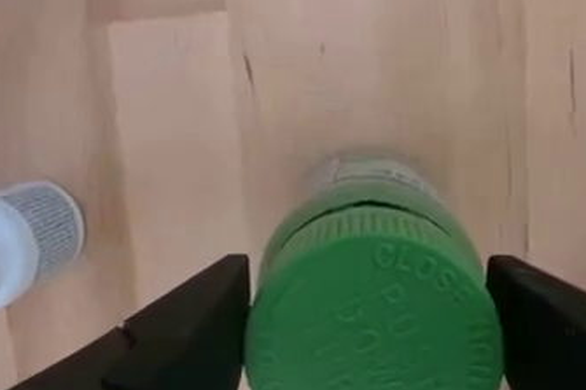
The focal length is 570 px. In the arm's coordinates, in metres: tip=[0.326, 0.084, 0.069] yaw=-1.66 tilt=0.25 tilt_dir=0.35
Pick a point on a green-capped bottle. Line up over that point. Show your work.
Green-capped bottle: at (373, 359)
Where the gripper would land: (376, 275)
Error right in the image ≈ 0.000 m
Error up in the image ≈ -0.007 m
Image right, in the arm's axes = (cos(yaw), sin(yaw)) = (cos(-1.66), sin(-1.66)) = (-0.089, -0.996)
Image up, in the arm's axes = (-sin(yaw), cos(yaw)) = (0.996, -0.089)
Move = error right × image right + error up × image up = 0.000 × (-0.089, -0.996) + (-0.007) × (0.996, -0.089) = (-0.007, 0.001) m
New position = tip + move = (0.326, 0.084) + (-0.007, 0.001) = (0.319, 0.085) m
Distance to move = √((-0.007)² + 0.001²) = 0.007 m
Lined up already (within 0.02 m)? 0.007 < 0.02, so yes
